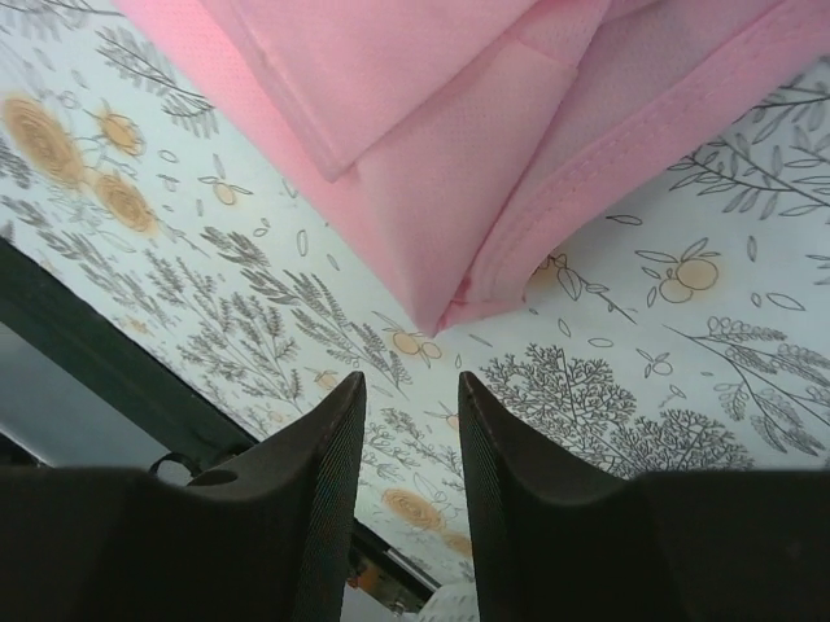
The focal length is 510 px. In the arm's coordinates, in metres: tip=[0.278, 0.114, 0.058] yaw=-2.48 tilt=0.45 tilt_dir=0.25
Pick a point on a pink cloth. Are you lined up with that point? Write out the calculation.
Pink cloth: at (457, 132)
Where the gripper would land: (458, 304)
Gap right in the image ~ 0.004 m
Gap up in the image ~ 0.067 m
Image right, in the arm's axes = (cos(yaw), sin(yaw)) = (cos(-2.48), sin(-2.48)) = (-0.789, -0.614)
Image up, in the arm's axes = (-sin(yaw), cos(yaw)) = (0.614, -0.789)
Move = gap right * image right + gap up * image up = 0.004 * (-0.789, -0.614) + 0.067 * (0.614, -0.789) = (0.038, -0.055) m
Target = tip + move = (0.278, 0.114) + (0.038, -0.055) = (0.316, 0.059) m
Length of the move = sqrt(0.038**2 + (-0.055)**2) = 0.067 m
Lined up (within 0.02 m)? 0.067 >= 0.02, so no
